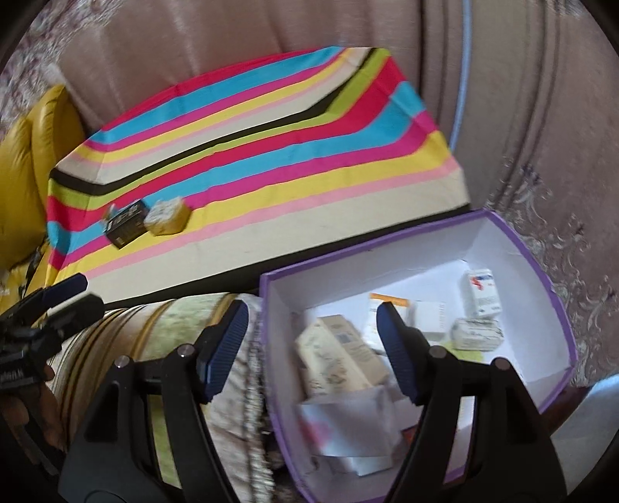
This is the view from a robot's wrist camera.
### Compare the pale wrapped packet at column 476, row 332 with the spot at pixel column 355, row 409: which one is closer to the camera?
The closer one is the spot at pixel column 355, row 409.

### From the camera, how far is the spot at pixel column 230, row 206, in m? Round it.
Roughly 0.32 m.

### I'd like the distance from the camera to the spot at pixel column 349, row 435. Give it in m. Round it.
I'd estimate 0.16 m.

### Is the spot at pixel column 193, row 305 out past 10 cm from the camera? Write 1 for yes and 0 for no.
1

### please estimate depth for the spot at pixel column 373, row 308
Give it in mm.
The spot at pixel column 373, row 308 sits about 280 mm away.

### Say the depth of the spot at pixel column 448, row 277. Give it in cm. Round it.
It's roughly 32 cm from the lens.

